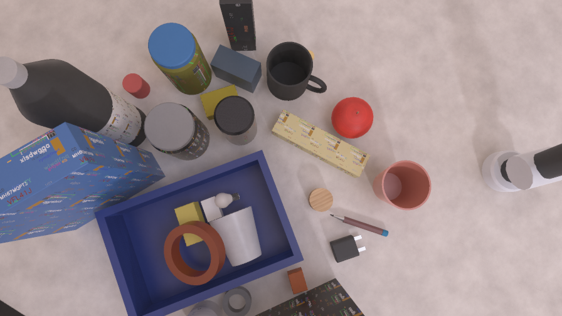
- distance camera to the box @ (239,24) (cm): 58.6
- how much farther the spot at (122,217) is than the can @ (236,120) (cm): 9.1
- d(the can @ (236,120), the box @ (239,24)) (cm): 16.8
